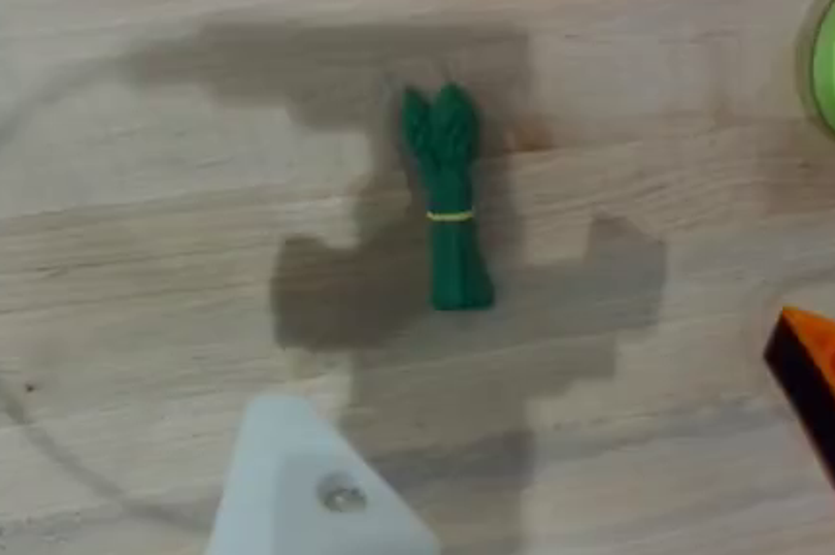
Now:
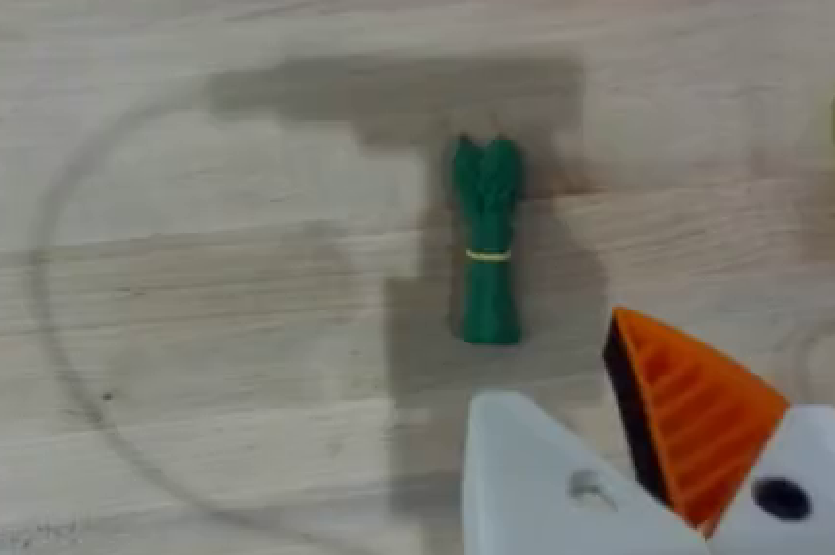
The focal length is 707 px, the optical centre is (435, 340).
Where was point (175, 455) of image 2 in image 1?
[111, 447]
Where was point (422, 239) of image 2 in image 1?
[375, 202]
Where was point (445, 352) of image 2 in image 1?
[401, 323]
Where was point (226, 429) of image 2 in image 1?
[166, 417]
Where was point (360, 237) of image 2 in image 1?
[303, 203]
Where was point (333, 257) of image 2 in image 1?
[274, 225]
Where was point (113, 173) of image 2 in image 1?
[20, 138]
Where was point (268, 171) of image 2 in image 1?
[198, 132]
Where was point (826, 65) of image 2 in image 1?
[789, 6]
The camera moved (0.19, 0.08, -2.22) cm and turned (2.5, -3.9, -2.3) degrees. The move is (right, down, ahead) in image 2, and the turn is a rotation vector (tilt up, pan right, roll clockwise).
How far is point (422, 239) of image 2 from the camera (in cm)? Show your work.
Match in image 1: (375, 202)
Lens distortion: small
Without the rotation = (375, 202) rotated by (-2.5, 3.9, 2.3) degrees = (428, 233)
Shift in x = 428 - 422 = 6 px, too small to triangulate
Depth ≈ 34.4 cm
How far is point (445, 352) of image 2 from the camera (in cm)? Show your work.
Match in image 1: (401, 323)
Lens distortion: small
Without the rotation = (401, 323) rotated by (-2.5, 3.9, 2.3) degrees = (449, 353)
Shift in x = 449 - 445 = 4 px, too small to triangulate
Depth ≈ 35.4 cm
